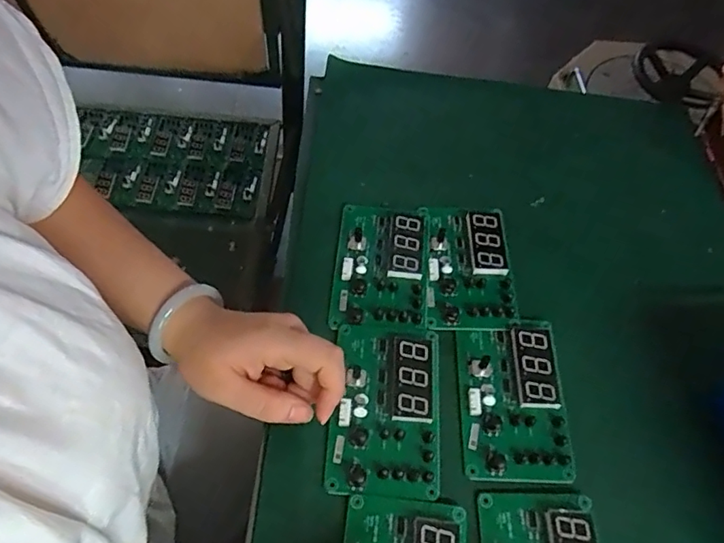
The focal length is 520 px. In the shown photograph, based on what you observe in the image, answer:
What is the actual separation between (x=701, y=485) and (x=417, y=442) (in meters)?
0.211

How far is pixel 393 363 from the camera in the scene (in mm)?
387

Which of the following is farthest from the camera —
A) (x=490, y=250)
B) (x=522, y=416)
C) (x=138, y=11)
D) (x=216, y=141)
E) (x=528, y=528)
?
(x=216, y=141)

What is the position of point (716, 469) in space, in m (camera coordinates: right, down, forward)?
(0.257, 0.143, 0.381)

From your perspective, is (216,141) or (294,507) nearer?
(294,507)

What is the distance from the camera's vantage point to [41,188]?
10.79 inches

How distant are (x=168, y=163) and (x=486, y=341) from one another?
33.94 inches

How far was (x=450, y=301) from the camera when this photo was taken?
0.424 meters

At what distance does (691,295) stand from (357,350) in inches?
11.85

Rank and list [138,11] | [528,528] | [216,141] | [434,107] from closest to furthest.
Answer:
1. [528,528]
2. [434,107]
3. [138,11]
4. [216,141]

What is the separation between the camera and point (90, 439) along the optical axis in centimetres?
25.0

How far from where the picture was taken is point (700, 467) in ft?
1.266

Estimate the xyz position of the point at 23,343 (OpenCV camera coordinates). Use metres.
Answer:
(-0.150, 0.032, 0.232)

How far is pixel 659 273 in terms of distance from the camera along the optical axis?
1.568ft

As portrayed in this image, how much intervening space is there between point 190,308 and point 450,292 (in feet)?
0.662

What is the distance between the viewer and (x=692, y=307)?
0.453 meters

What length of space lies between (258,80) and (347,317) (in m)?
0.797

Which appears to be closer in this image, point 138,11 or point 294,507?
point 294,507

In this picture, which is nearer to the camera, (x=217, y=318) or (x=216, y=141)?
(x=217, y=318)

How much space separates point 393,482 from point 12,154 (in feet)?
0.944

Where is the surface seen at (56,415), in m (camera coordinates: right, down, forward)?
(-0.140, 0.066, 0.239)

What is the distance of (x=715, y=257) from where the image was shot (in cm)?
47.8

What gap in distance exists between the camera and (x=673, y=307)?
0.458 m
